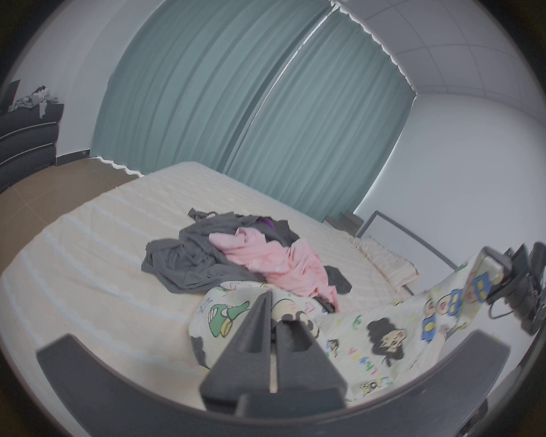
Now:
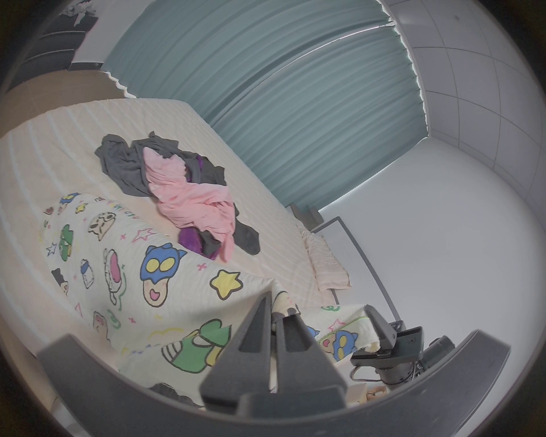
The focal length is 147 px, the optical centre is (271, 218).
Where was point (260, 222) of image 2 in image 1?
[327, 255]
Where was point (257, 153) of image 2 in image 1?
[278, 184]
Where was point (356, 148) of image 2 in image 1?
[365, 139]
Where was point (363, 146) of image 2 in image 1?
[369, 134]
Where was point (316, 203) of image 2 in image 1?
[348, 206]
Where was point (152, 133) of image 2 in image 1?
[192, 211]
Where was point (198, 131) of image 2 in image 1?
[224, 186]
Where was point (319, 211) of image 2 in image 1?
[354, 212]
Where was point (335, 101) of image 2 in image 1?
[329, 104]
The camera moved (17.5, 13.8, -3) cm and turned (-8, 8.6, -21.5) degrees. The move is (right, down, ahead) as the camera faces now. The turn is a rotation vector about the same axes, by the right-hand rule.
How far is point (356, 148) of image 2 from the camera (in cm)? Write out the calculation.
In image 1: (365, 139)
Lens distortion: too large to triangulate
Estimated depth ≈ 155.0 cm
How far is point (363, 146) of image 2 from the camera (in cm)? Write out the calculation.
In image 1: (369, 134)
Lens distortion: too large to triangulate
Estimated depth ≈ 153.0 cm
